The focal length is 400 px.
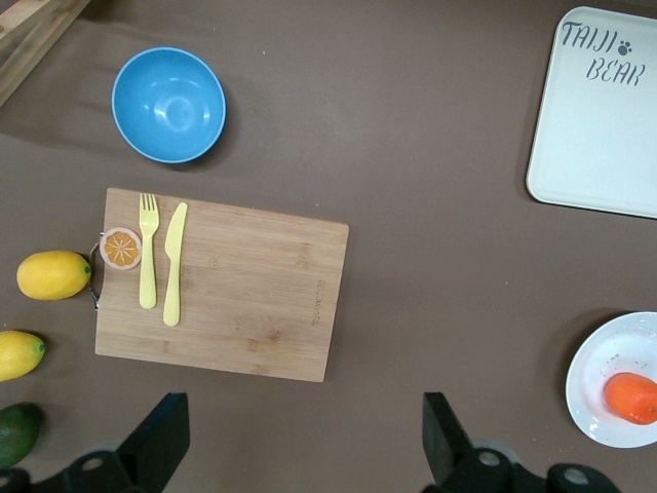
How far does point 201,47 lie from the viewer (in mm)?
519

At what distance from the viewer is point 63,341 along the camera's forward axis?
0.567 meters

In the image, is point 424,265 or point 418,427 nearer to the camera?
point 424,265

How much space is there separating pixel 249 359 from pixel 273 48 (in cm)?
43.2

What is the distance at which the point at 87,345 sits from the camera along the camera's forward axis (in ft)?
1.871

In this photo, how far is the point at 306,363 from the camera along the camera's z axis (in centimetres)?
58.2

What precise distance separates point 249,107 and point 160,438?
484 millimetres

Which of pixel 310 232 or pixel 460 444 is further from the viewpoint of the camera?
pixel 310 232

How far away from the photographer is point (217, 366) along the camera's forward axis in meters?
0.575

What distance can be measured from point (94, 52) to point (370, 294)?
49.0 centimetres

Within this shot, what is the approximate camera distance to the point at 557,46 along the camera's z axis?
0.547m

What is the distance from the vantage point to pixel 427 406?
0.455 feet

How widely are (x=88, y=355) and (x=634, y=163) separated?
84.6 centimetres

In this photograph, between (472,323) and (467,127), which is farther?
(472,323)

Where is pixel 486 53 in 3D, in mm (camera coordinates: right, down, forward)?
(213, -272, 545)

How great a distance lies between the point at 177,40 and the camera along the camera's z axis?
516mm

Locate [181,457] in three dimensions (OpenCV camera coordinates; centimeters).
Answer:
(-5.4, 7.4, 14.1)
